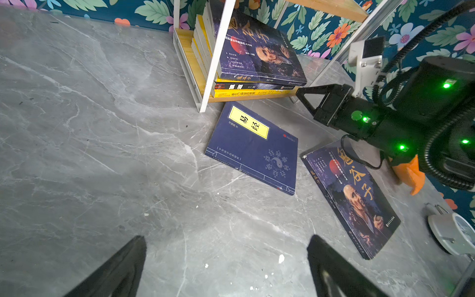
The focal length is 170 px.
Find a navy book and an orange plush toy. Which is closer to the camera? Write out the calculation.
Navy book: at (248, 143), depth ≈ 33.2 cm
Orange plush toy: at (411, 176), depth ≈ 41.5 cm
Depths: 33.2 < 41.5
Answer: navy book
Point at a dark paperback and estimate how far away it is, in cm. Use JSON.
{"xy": [367, 215], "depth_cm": 34.5}
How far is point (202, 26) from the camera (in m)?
0.317
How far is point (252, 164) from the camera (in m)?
0.314
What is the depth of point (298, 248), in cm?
27.9
